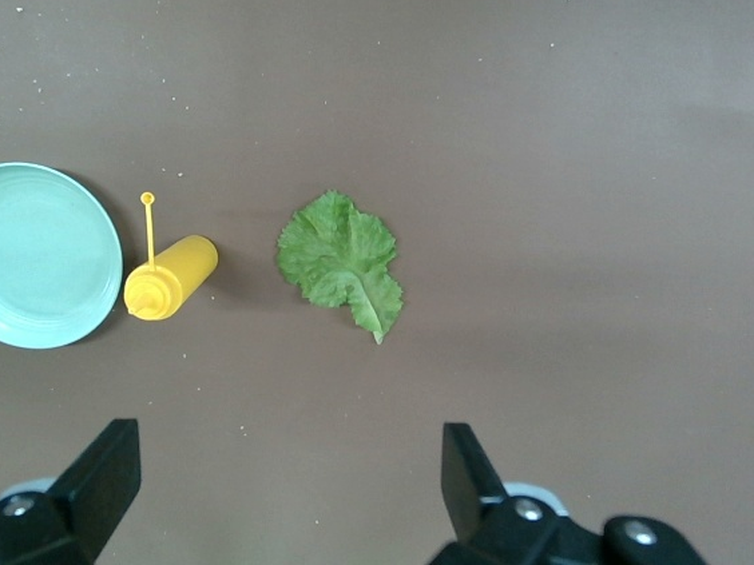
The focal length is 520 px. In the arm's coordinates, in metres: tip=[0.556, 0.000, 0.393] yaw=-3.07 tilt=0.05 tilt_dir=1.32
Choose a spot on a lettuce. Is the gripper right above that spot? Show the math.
Lettuce: at (336, 250)
Spot straight below the gripper: (321, 243)
Error right in the image ~ 0.016 m
Error up in the image ~ -0.007 m
Image right, in the arm's axes = (cos(yaw), sin(yaw)) = (cos(-3.07), sin(-3.07)) = (-0.997, -0.072)
Image up, in the arm's axes = (-sin(yaw), cos(yaw)) = (0.072, -0.997)
Move = error right * image right + error up * image up = 0.016 * (-0.997, -0.072) + (-0.007) * (0.072, -0.997) = (-0.016, 0.006) m
Target = tip + move = (0.556, 0.000) + (-0.016, 0.006) = (0.540, 0.006) m
Distance to move = sqrt((-0.016)**2 + 0.006**2) = 0.017 m
Lined up (within 0.02 m)? 0.017 < 0.02, so yes
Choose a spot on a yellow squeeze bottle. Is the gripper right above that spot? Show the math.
Yellow squeeze bottle: at (161, 283)
Spot straight below the gripper: (321, 243)
Error right in the image ~ -0.125 m
Error up in the image ~ -0.009 m
Image right, in the arm's axes = (cos(yaw), sin(yaw)) = (cos(-3.07), sin(-3.07)) = (-0.997, -0.072)
Image up, in the arm's axes = (-sin(yaw), cos(yaw)) = (0.072, -0.997)
Move = error right * image right + error up * image up = -0.125 * (-0.997, -0.072) + (-0.009) * (0.072, -0.997) = (0.124, 0.018) m
Target = tip + move = (0.556, 0.000) + (0.124, 0.018) = (0.680, 0.018) m
Distance to move = sqrt(0.124**2 + 0.018**2) = 0.125 m
Lined up (within 0.02 m)? 0.125 >= 0.02, so no
